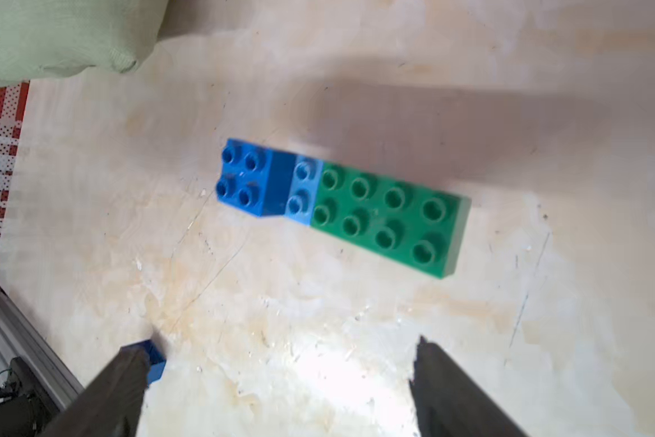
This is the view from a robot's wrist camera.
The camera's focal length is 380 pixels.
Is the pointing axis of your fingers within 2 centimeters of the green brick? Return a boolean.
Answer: False
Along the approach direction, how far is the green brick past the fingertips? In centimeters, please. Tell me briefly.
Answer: Roughly 7.2 centimeters.
